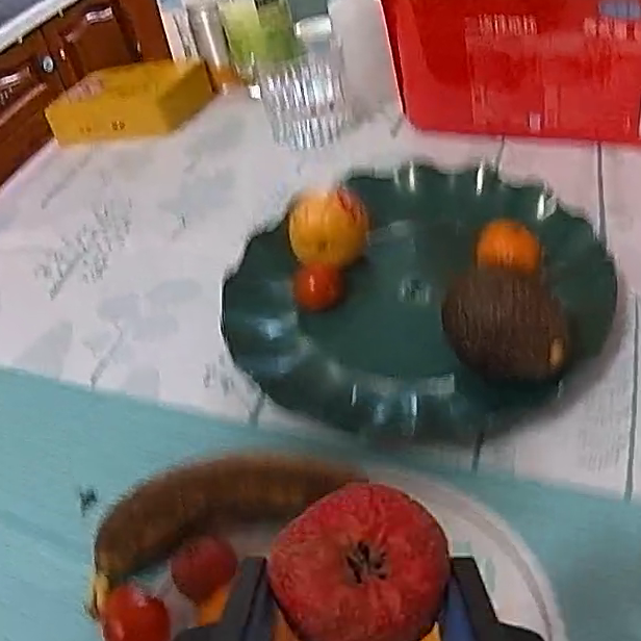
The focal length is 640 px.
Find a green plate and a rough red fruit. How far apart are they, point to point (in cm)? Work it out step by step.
Green plate: at (374, 366), depth ~ 36.3 cm
Rough red fruit: at (356, 573), depth ~ 10.6 cm
Offset in the image plane ~ 5.3 cm
Depth offset = 36.3 - 10.6 = 25.7 cm
Total distance = sqrt(offset in the image plane**2 + depth offset**2) = sqrt(5.3**2 + 25.7**2) = 26.2 cm
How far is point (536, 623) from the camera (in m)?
0.265
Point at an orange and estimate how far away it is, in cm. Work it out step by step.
Position in the image: (507, 245)
Edges: (476, 239), (542, 250)
Size in the image = sqrt((542 - 476)**2 + (250 - 239)**2) = 67 px
Actual size ~ 4.1 cm
Distance from the camera = focal length * actual size / size in the image = 640 * 4.1 / 67 = 39.2 cm
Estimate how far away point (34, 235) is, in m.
0.538
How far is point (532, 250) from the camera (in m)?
0.364
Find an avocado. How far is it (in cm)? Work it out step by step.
Position in the image: (501, 319)
Edges: (442, 324), (567, 324)
Size in the image = 567 - 442 = 125 px
Actual size ~ 6.4 cm
Distance from the camera = focal length * actual size / size in the image = 640 * 6.4 / 125 = 32.8 cm
